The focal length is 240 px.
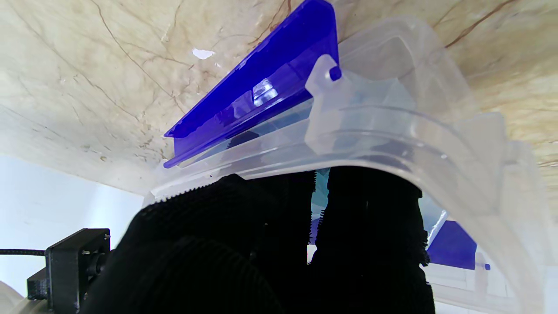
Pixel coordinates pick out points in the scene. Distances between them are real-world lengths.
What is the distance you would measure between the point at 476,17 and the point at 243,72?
0.091 meters

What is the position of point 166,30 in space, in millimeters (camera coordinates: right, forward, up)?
(-51, 113, 64)

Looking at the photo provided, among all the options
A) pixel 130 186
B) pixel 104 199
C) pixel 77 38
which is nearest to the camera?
pixel 77 38

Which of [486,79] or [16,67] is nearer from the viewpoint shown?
[486,79]

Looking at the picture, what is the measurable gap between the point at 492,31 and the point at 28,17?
8.43 inches

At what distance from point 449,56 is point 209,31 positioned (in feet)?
0.335

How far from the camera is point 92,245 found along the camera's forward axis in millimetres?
154

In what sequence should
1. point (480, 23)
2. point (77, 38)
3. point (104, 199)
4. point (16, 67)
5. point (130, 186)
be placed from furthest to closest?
point (104, 199)
point (130, 186)
point (16, 67)
point (77, 38)
point (480, 23)

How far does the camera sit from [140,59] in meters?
0.138

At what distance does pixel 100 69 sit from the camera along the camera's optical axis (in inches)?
6.13

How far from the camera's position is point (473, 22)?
0.080m

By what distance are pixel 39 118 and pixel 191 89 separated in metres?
0.255

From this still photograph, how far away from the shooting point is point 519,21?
3.00 inches

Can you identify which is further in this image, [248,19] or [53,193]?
[53,193]

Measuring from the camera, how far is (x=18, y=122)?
30.9cm

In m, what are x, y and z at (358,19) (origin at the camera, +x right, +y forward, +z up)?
(0.032, 0.089, 0.054)

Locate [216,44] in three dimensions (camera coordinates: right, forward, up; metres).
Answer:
(-0.028, 0.115, 0.058)

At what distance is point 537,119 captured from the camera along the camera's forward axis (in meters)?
0.114

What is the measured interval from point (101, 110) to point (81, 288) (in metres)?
0.152

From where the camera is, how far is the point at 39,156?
52.7 centimetres

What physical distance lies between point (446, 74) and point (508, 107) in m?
0.042

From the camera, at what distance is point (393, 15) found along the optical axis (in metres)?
0.084

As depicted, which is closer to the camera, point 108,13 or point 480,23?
point 480,23
